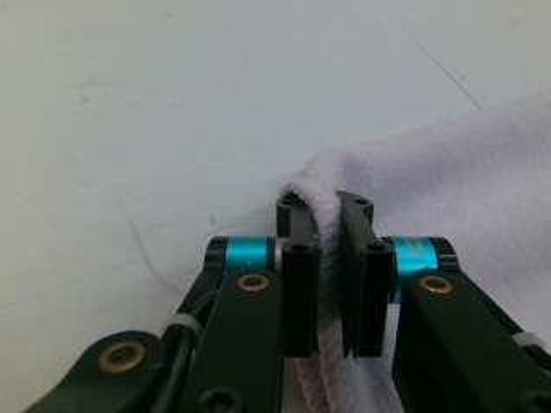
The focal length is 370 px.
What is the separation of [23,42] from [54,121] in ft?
0.165

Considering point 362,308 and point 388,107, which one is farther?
point 388,107

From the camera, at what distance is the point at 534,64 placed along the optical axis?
0.574 ft

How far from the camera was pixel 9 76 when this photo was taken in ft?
0.471

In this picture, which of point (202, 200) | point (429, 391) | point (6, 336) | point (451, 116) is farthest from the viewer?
point (451, 116)

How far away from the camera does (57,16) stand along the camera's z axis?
166 mm

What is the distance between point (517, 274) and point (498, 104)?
0.286ft

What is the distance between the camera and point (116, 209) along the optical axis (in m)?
0.116

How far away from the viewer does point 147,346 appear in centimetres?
5.7

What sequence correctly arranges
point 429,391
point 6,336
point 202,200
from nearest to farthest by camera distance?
point 429,391 < point 6,336 < point 202,200

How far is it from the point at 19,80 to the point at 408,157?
0.146m

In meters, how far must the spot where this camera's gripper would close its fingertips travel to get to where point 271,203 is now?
0.018

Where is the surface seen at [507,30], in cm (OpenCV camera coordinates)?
(12.1, -9.2, 19.0)

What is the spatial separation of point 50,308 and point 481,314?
0.101 m

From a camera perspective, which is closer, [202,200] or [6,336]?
[6,336]

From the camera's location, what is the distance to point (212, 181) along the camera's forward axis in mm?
124

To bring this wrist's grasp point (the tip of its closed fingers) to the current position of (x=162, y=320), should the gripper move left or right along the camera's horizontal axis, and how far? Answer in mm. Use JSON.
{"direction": "left", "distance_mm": 43}

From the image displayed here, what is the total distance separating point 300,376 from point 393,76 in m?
0.131

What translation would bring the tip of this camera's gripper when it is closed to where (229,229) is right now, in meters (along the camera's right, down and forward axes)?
(-0.027, 0.001, 0.003)

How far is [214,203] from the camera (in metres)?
0.119

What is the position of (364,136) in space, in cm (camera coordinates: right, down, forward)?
(3.4, -2.6, 14.0)

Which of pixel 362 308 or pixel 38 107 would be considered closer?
pixel 362 308

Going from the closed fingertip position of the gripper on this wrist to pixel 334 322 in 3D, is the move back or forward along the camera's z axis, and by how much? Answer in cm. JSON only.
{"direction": "back", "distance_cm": 2.7}

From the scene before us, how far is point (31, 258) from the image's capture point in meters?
0.105

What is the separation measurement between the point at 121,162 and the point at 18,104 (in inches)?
1.93

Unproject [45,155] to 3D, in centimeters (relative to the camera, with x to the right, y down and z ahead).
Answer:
(-7.6, -1.7, 12.5)

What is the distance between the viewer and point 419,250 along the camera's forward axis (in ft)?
0.257
